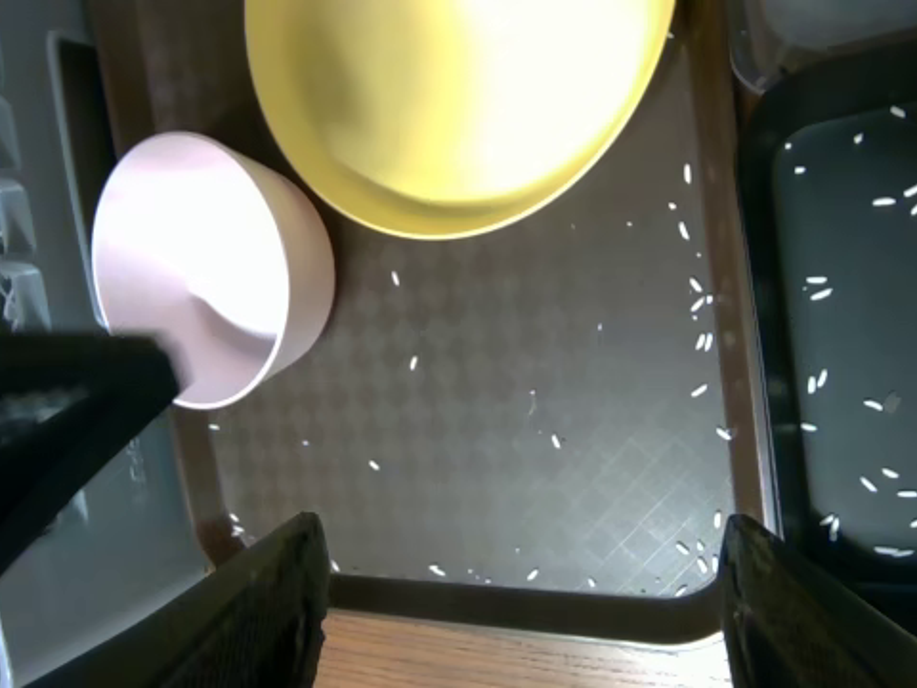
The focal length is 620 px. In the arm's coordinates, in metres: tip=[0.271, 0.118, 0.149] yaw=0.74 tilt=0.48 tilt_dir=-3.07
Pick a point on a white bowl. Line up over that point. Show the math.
White bowl: pixel (213, 260)
Spot straight below the gripper: (673, 383)
Offset right in the picture ≈ -0.231 m
Offset up in the picture ≈ 0.045 m
Picture right, in the arm's axes = (cos(yaw), sin(yaw)) = (cos(0.74), sin(0.74)) = (0.738, 0.674)
Picture up, in the arm's axes = (-sin(yaw), cos(yaw)) = (-0.674, 0.738)
Move = offset right × picture right + offset up × picture up = -0.231 × (0.738, 0.674) + 0.045 × (-0.674, 0.738) = (-0.201, -0.122) m
New position = tip + move = (0.271, 0.118) + (-0.201, -0.122) = (0.070, -0.004) m
Length of the move = √((-0.201)² + (-0.122)²) = 0.235 m
Lined up before the move (within 0.02 m)? 0.235 ≥ 0.02, so no
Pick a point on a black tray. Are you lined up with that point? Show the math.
Black tray: pixel (862, 333)
Spot straight below the gripper: (673, 383)
Offset right in the picture ≈ 0.063 m
Offset up in the picture ≈ 0.023 m
Picture right, in the arm's axes = (cos(yaw), sin(yaw)) = (cos(0.74), sin(0.74)) = (0.738, 0.674)
Picture up, in the arm's axes = (-sin(yaw), cos(yaw)) = (-0.674, 0.738)
Move = offset right × picture right + offset up × picture up = 0.063 × (0.738, 0.674) + 0.023 × (-0.674, 0.738) = (0.031, 0.059) m
New position = tip + move = (0.271, 0.118) + (0.031, 0.059) = (0.302, 0.177) m
Length of the move = √(0.031² + 0.059²) = 0.067 m
Lined up (within 0.02 m)? 0.067 ≥ 0.02, so no
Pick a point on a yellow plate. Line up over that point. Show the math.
Yellow plate: pixel (451, 104)
Spot straight below the gripper: (673, 383)
Offset right in the picture ≈ -0.094 m
Offset up in the picture ≈ 0.110 m
Picture right, in the arm's axes = (cos(yaw), sin(yaw)) = (cos(0.74), sin(0.74)) = (0.738, 0.674)
Picture up, in the arm's axes = (-sin(yaw), cos(yaw)) = (-0.674, 0.738)
Move = offset right × picture right + offset up × picture up = -0.094 × (0.738, 0.674) + 0.110 × (-0.674, 0.738) = (-0.144, 0.018) m
New position = tip + move = (0.271, 0.118) + (-0.144, 0.018) = (0.127, 0.136) m
Length of the move = √((-0.144)² + 0.018²) = 0.145 m
Lined up before the move (within 0.02 m)? 0.145 ≥ 0.02, so no
